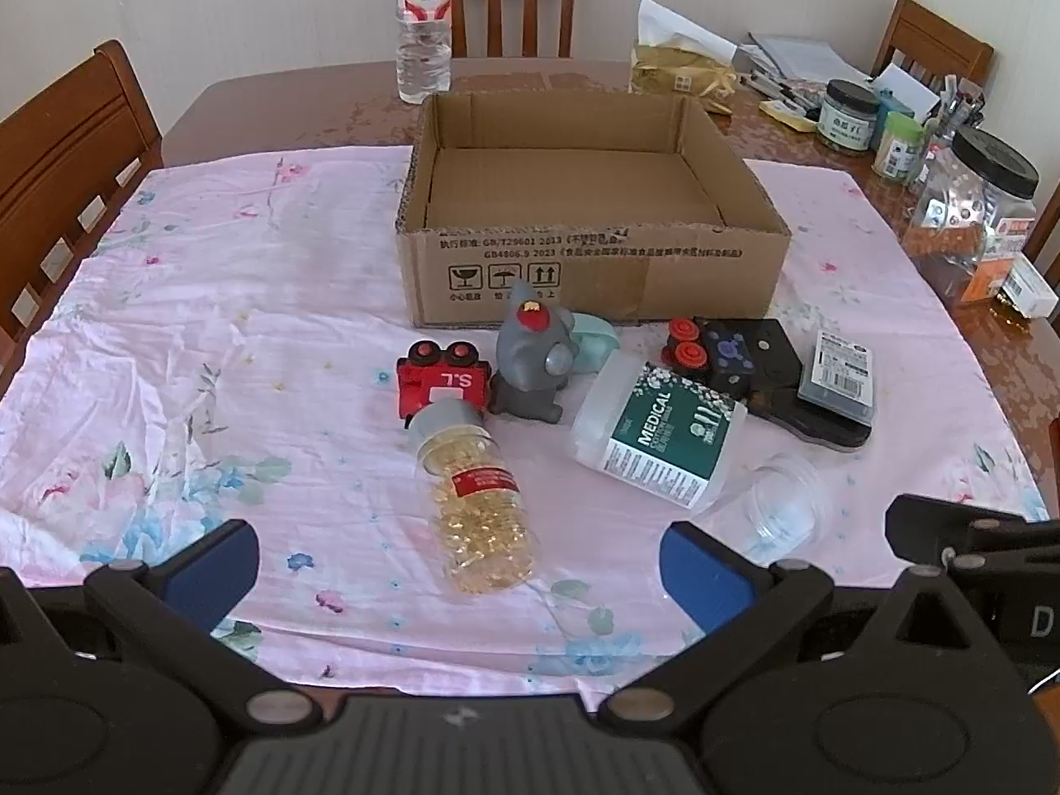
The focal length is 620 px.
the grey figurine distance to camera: 0.305 metres
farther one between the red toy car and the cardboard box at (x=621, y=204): the cardboard box
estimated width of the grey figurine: 0.041 metres
